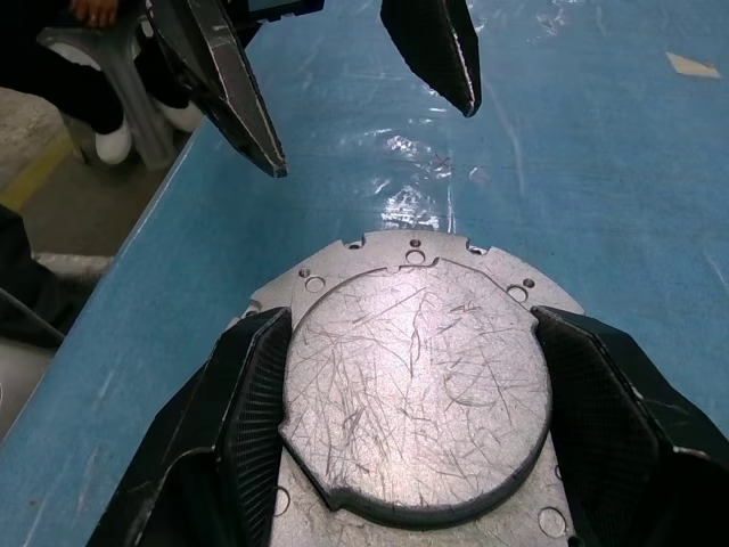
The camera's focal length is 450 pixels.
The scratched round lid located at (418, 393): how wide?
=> 5cm
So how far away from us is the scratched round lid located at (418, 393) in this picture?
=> 8cm
